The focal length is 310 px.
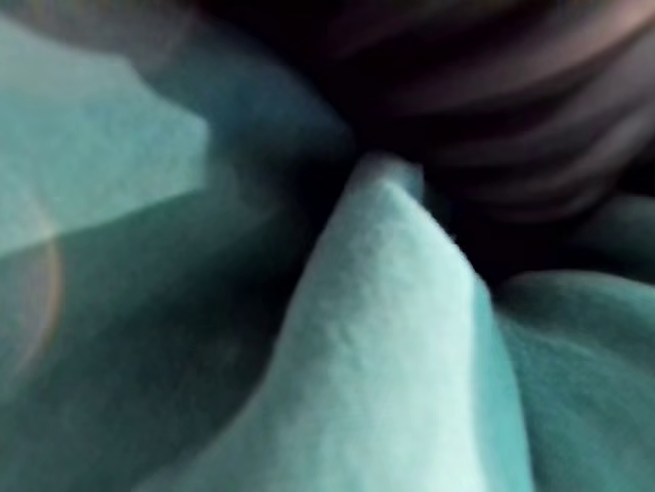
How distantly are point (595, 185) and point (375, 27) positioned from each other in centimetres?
5.4

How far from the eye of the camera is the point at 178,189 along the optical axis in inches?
2.45

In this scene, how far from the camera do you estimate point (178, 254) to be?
0.205ft

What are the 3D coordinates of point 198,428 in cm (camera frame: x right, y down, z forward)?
(-2.4, 2.9, 5.3)

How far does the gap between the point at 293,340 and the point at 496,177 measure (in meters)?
0.05

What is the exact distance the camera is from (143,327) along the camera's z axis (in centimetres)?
6.1

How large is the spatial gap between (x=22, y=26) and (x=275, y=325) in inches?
2.78

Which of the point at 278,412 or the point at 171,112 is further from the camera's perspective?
the point at 171,112

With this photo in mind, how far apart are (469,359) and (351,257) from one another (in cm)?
2.4

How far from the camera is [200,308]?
0.07 meters

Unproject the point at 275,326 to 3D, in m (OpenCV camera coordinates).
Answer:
(-0.014, 0.016, 0.070)

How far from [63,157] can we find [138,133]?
0.043ft

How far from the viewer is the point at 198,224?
0.06 m

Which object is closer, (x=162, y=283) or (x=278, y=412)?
(x=278, y=412)

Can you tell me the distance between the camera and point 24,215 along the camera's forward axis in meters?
0.05

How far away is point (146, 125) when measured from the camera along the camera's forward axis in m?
0.06

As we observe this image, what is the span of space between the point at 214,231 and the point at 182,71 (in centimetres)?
3.2

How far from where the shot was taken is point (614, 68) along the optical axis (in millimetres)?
46

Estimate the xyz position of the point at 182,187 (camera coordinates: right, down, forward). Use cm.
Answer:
(-3.1, -1.4, 6.2)

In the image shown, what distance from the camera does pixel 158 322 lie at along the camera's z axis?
2.44 inches
